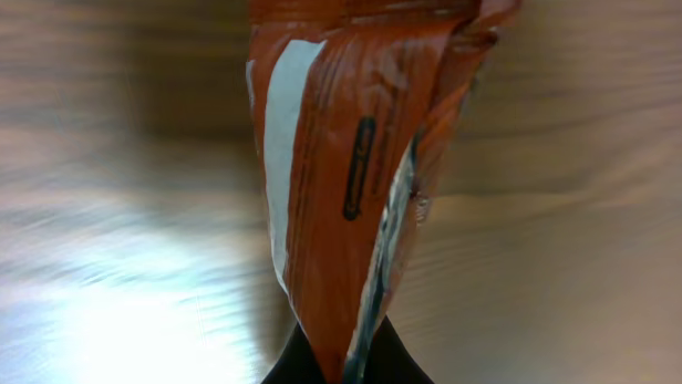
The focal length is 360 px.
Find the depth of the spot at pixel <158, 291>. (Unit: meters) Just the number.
0.130
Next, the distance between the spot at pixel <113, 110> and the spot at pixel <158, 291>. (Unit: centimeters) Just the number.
6.5
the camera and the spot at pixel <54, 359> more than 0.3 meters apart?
no
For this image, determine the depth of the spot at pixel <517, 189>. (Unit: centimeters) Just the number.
19.2
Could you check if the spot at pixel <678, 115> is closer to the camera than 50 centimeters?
yes
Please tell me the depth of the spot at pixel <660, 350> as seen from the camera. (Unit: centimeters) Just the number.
30.1
